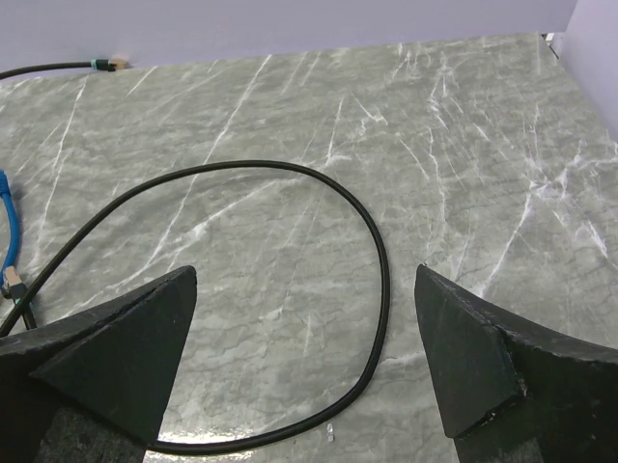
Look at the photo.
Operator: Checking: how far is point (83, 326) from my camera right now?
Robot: Approximately 87mm
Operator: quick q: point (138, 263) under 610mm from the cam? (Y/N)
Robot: Y
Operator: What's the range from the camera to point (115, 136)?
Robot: Approximately 406mm
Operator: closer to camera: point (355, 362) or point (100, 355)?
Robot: Point (100, 355)
